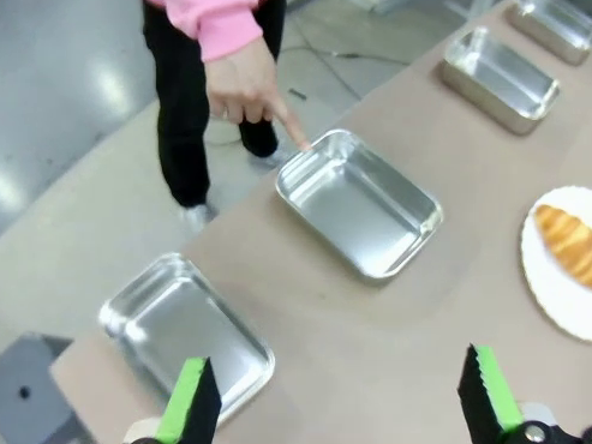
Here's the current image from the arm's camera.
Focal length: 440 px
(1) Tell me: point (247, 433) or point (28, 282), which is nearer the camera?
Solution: Point (247, 433)
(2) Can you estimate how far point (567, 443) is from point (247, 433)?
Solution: 0.42 m
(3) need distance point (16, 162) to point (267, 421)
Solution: 1.97 m
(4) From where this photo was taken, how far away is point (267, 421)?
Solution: 0.45 m
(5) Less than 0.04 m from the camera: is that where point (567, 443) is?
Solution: No
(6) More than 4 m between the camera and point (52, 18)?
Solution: No
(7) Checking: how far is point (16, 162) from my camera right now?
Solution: 1.81 m
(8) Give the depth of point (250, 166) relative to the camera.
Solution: 1.70 m
